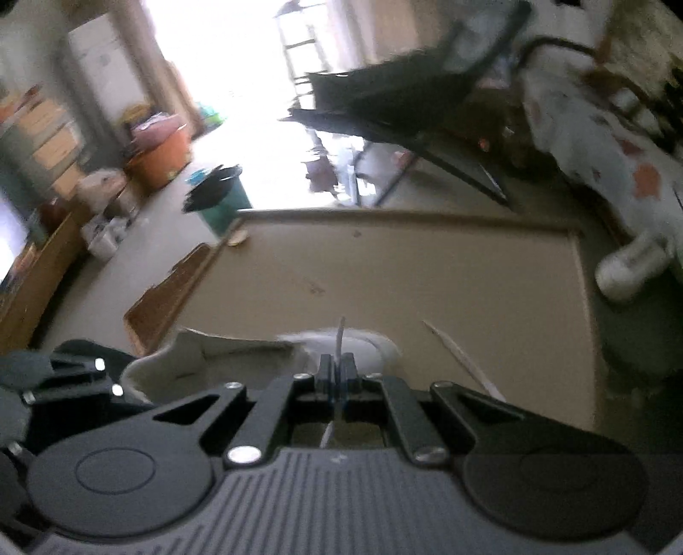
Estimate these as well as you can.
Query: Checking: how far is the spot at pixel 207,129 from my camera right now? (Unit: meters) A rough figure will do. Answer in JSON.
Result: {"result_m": 2.73}
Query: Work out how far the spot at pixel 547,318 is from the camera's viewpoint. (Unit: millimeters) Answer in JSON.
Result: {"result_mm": 239}
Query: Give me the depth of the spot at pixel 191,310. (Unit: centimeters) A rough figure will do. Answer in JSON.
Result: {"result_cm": 37}
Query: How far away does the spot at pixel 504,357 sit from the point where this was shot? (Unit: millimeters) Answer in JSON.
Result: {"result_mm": 230}
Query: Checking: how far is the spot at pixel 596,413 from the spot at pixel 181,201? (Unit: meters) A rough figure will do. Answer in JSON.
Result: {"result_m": 2.07}
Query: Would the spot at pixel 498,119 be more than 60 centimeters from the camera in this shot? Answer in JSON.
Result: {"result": true}
